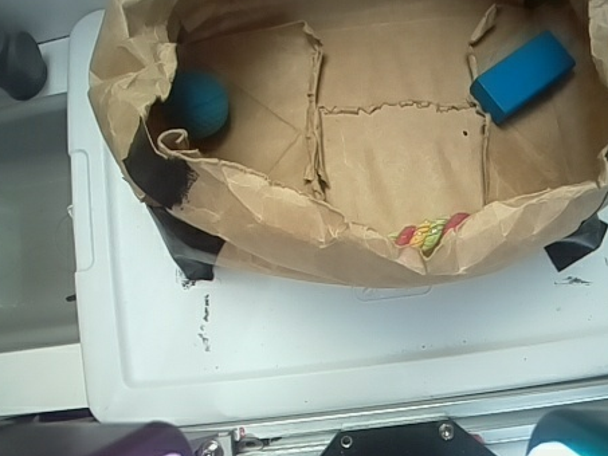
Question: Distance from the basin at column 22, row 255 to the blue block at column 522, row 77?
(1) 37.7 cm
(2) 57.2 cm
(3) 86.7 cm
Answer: 1

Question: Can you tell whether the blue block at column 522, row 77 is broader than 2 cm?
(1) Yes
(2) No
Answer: 1

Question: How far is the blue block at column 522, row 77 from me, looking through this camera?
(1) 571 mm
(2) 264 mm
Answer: 2

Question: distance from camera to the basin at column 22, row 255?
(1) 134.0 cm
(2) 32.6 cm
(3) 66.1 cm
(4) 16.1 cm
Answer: 2

